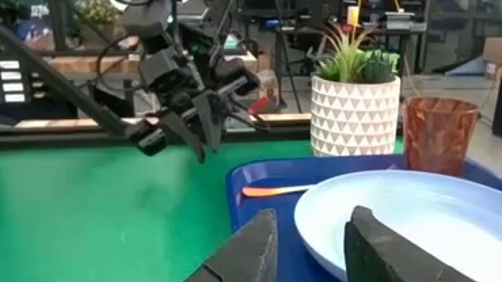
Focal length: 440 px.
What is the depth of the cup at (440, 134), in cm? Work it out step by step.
Actual size ≈ 7.5 cm
Endpoints: (404, 129), (468, 139)
Size in the image = √((468 - 404)² + (139 - 129)²) = 65 px
Distance = focal length · actual size / size in the image = 440 · 7.5 / 65 = 50.8 cm
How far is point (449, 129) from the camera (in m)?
0.52
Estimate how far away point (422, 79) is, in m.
5.39
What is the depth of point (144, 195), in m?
0.56
